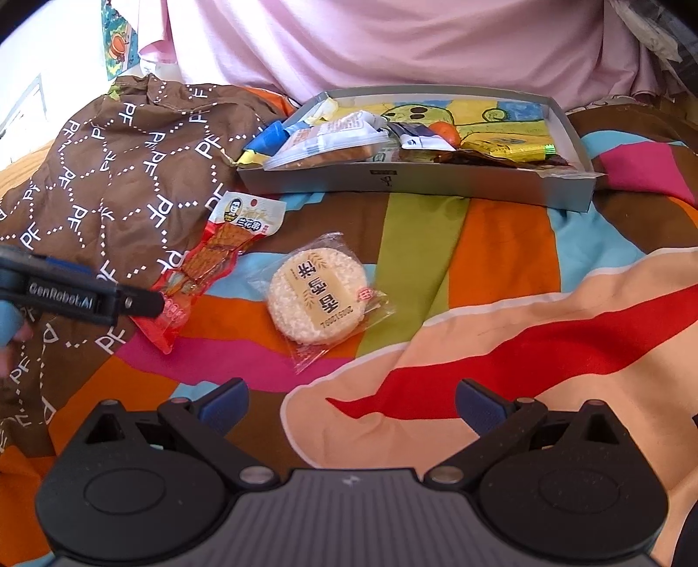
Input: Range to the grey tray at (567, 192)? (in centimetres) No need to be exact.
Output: Approximately 21 cm
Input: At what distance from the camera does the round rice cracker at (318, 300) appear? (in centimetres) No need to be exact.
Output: Approximately 22 cm
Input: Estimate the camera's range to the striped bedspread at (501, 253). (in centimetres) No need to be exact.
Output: Approximately 22 cm
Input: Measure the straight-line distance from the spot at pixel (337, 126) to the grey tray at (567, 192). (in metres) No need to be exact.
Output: Approximately 0.20 m
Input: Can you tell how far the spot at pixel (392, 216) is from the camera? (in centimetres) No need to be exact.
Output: Approximately 26 cm
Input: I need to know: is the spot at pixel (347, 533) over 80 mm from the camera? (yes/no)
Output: No
